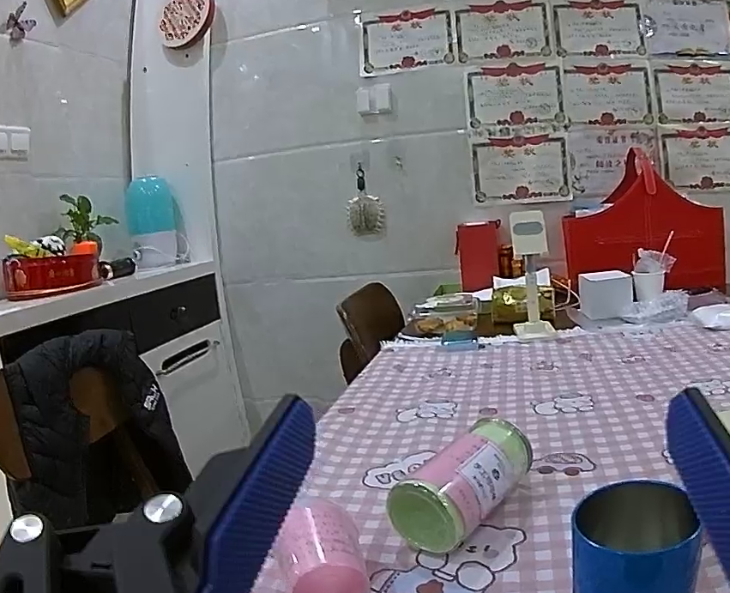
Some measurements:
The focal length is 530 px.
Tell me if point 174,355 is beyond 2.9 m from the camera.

No.

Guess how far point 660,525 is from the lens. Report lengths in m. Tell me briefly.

The camera's distance to point 660,525 comes out to 0.23 m.

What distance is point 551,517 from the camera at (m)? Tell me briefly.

The camera is separated from point 551,517 by 0.40 m.

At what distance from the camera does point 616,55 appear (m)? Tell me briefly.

Point 616,55 lies at roughly 1.27 m from the camera.

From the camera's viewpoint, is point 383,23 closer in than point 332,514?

No.

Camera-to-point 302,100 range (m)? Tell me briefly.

The image puts point 302,100 at a depth of 1.54 m.

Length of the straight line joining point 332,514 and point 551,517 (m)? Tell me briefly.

As the crow flies, point 332,514 to point 551,517 is 0.18 m.

